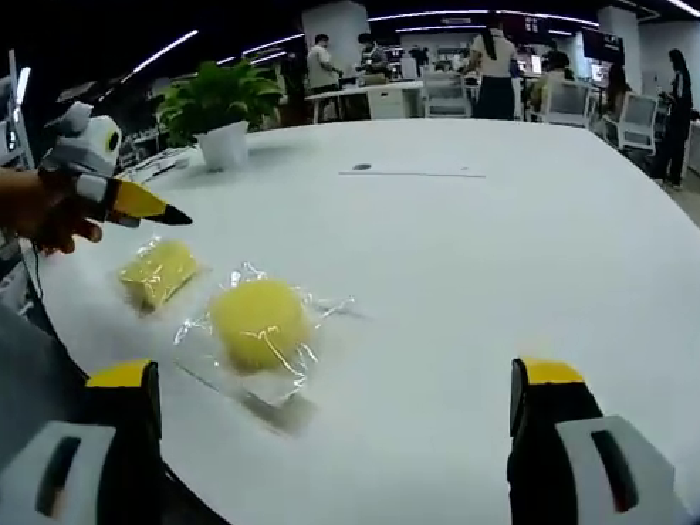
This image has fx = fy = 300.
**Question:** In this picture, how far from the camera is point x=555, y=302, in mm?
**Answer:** Approx. 232mm

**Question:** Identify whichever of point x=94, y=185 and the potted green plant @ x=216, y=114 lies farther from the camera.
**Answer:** The potted green plant @ x=216, y=114

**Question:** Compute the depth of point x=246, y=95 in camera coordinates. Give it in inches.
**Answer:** Approx. 27.3in

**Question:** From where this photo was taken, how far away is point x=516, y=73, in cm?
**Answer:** Approx. 201.2cm

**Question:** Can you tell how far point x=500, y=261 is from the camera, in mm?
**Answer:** Approx. 295mm

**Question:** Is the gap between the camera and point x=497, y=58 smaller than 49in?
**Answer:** No

